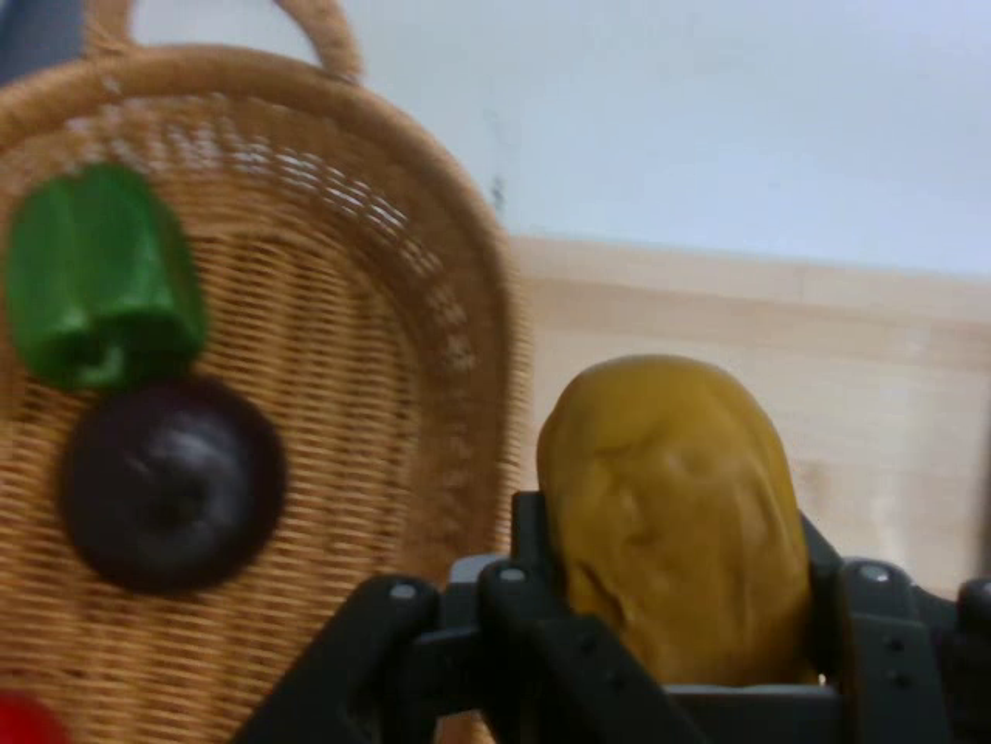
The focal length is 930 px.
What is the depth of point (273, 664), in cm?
36.7
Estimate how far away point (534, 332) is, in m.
0.42
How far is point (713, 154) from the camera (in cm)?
45.6
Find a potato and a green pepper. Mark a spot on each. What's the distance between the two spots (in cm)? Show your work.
Potato: pixel (674, 512), depth ~ 14.2 cm
Green pepper: pixel (101, 278), depth ~ 35.0 cm
Gap across the image ~ 18.2 cm
Depth gap = 35.0 - 14.2 = 20.8 cm
Straight-line distance = sqrt(gap across the image**2 + depth gap**2) = sqrt(18.2**2 + 20.8**2) = 27.6 cm
